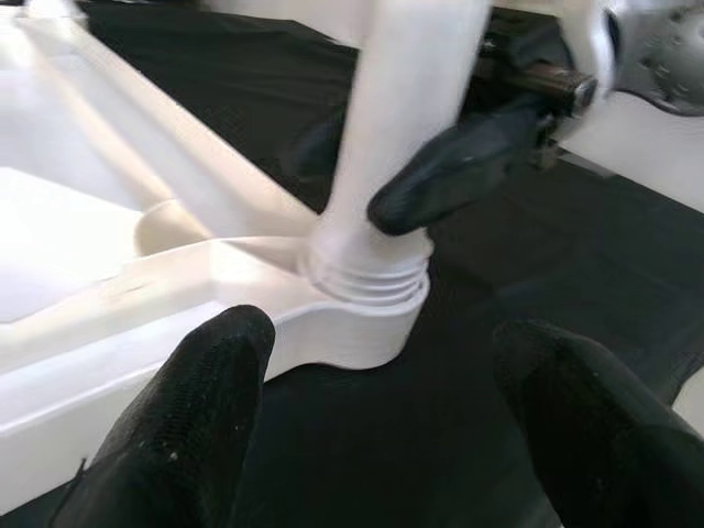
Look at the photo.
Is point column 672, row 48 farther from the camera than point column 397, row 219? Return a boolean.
true

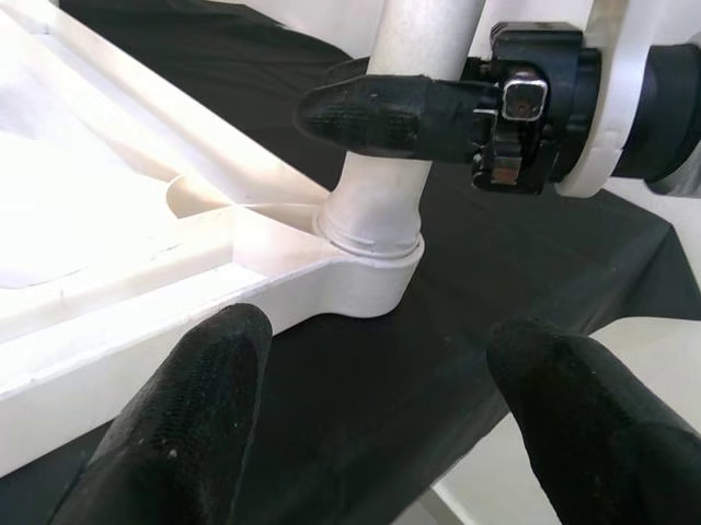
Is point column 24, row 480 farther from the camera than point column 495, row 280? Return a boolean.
false

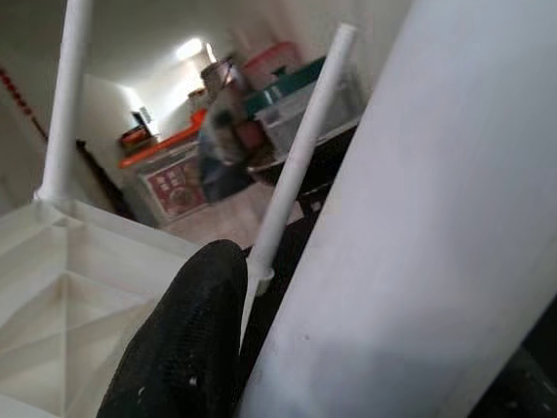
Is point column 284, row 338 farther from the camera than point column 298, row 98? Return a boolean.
false

